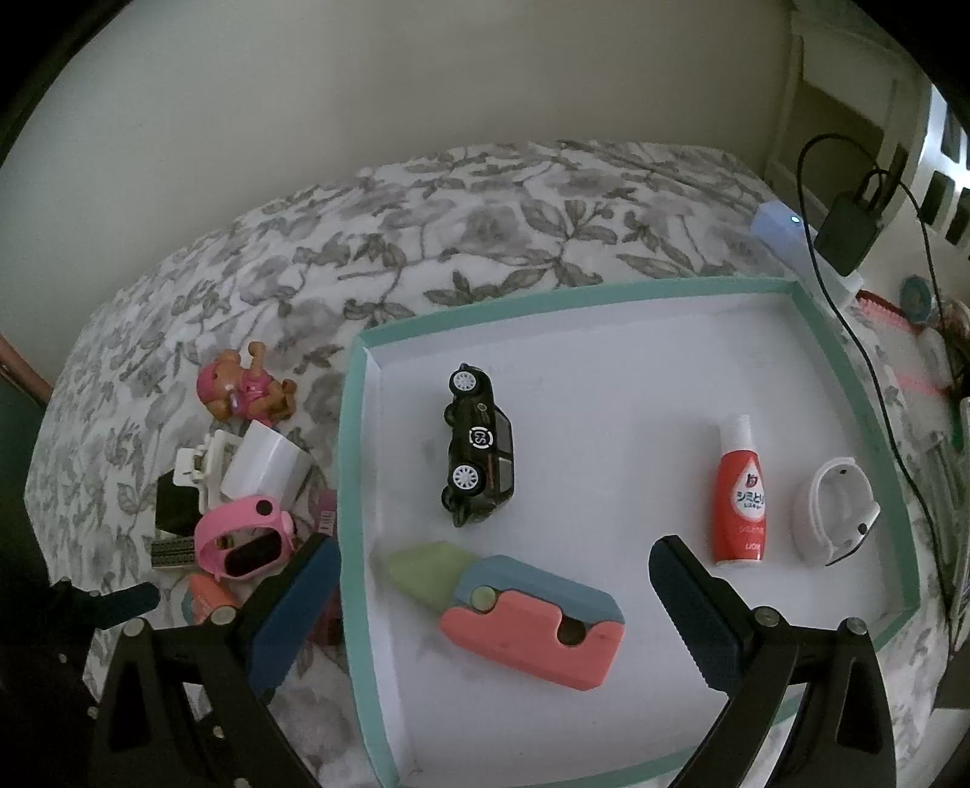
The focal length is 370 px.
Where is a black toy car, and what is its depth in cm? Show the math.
Location: (479, 453)
Edges: (476, 519), (481, 370)
Size in the image = √((481 - 476)² + (519 - 370)²) = 149 px
Real size ≈ 6.6 cm
Distance = focal length · real size / size in the image = 370 · 6.6 / 149 = 16.4 cm
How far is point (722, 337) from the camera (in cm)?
19.6
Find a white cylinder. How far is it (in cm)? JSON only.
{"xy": [267, 464], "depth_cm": 15.9}
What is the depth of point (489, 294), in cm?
23.3
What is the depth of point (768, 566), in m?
0.14
